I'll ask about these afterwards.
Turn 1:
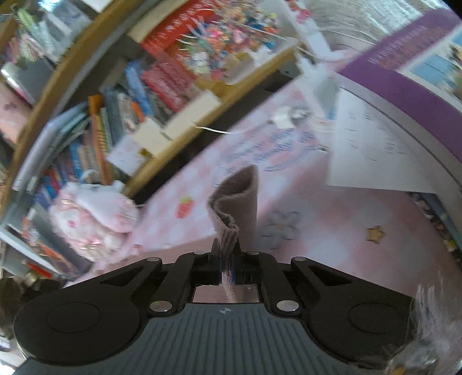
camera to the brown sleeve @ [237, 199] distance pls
0.154 m

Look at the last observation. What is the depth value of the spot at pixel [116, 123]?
0.406 m

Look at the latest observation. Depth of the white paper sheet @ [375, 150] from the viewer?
0.122 m

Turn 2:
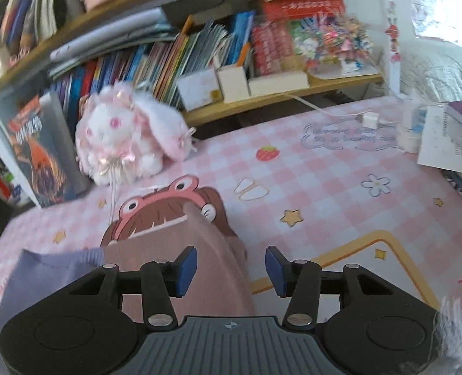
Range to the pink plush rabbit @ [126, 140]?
0.346 m

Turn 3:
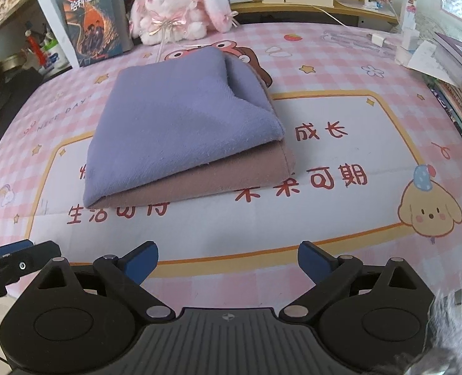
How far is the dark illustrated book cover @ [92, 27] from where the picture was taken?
0.376 m

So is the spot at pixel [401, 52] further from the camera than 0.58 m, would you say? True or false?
False

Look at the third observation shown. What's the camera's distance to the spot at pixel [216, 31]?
0.418 m

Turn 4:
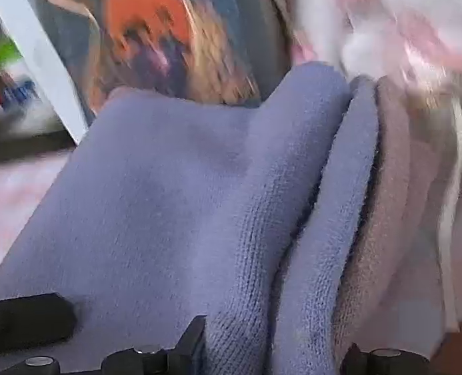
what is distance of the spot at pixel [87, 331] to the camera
0.161 m

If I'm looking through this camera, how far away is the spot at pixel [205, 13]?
0.262 m

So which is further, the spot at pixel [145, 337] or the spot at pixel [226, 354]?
The spot at pixel [145, 337]

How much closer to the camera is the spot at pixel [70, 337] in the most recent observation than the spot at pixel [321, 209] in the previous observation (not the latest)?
0.032 m

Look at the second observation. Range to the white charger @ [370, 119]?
0.338 m

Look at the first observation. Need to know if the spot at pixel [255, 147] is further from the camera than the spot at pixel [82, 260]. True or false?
False

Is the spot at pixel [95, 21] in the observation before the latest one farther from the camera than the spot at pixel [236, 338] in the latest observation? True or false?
True

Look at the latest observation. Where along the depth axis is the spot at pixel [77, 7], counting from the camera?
0.316 m

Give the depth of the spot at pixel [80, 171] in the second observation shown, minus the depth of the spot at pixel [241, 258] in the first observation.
0.309 m

